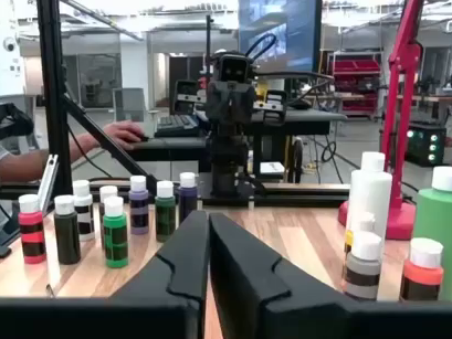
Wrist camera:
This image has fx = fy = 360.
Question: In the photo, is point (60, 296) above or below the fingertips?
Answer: below

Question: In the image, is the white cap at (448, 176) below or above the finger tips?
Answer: above

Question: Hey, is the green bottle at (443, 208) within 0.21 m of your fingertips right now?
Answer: no

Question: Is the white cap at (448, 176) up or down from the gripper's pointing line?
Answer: down

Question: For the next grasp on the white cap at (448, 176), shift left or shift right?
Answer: right

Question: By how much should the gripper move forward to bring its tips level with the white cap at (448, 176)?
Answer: approximately 25.8 cm

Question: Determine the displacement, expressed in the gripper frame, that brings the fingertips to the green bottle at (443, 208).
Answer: right 27.4 cm; down 11.9 cm; forward 24.3 cm

